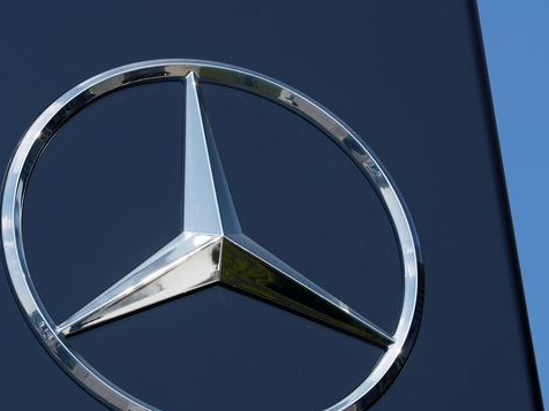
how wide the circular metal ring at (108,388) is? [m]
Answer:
approx. 0.97 metres
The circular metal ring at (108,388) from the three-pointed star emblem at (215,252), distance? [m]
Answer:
approx. 0.45 metres
